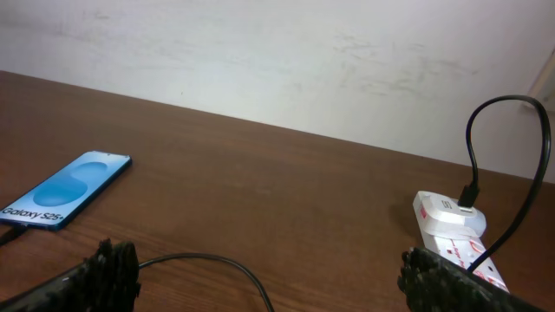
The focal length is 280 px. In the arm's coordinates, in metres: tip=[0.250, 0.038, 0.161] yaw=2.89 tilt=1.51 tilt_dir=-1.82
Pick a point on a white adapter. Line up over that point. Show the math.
White adapter: at (452, 224)
Spot straight below the gripper: below the image
Error right in the image ≈ 0.223 m
Error up in the image ≈ 0.186 m
Image right, in the arm's axes = (cos(yaw), sin(yaw)) = (cos(2.89), sin(2.89)) = (-0.969, 0.249)
Image up, in the arm's axes = (-sin(yaw), cos(yaw)) = (-0.249, -0.969)
Move = error right × image right + error up × image up = 0.223 × (-0.969, 0.249) + 0.186 × (-0.249, -0.969) = (-0.262, -0.125) m
Target = tip + move = (0.250, 0.038) + (-0.262, -0.125) = (-0.012, -0.087) m
Length of the move = √((-0.262)² + (-0.125)²) = 0.290 m
Lined up already (within 0.02 m)? 0.290 ≥ 0.02, so no
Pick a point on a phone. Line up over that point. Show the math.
Phone: at (45, 209)
Spot straight below the gripper: below the image
Error right in the image ≈ -0.248 m
Error up in the image ≈ 0.183 m
Image right, in the arm's axes = (cos(yaw), sin(yaw)) = (cos(2.89), sin(2.89)) = (-0.969, 0.249)
Image up, in the arm's axes = (-sin(yaw), cos(yaw)) = (-0.249, -0.969)
Move = error right × image right + error up × image up = -0.248 × (-0.969, 0.249) + 0.183 × (-0.249, -0.969) = (0.195, -0.239) m
Target = tip + move = (0.250, 0.038) + (0.195, -0.239) = (0.445, -0.201) m
Length of the move = √(0.195² + (-0.239)²) = 0.308 m
Lined up already (within 0.02 m)? 0.308 ≥ 0.02, so no
